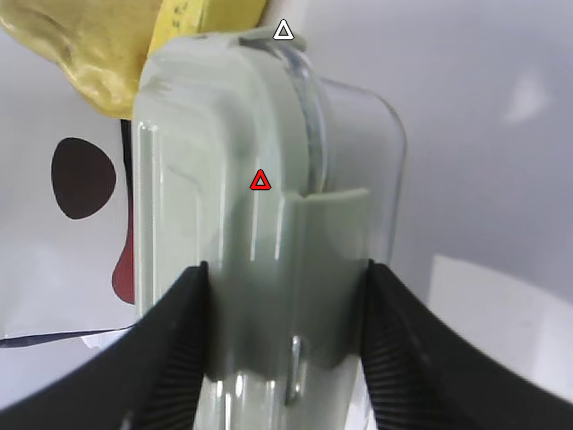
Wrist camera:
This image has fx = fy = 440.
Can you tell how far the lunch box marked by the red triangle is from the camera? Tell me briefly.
Roughly 10.0 centimeters from the viewpoint.
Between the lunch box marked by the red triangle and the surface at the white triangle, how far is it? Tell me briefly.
Estimated: 10.0 centimeters.
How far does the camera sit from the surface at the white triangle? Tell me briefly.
17.7 centimeters, roughly.
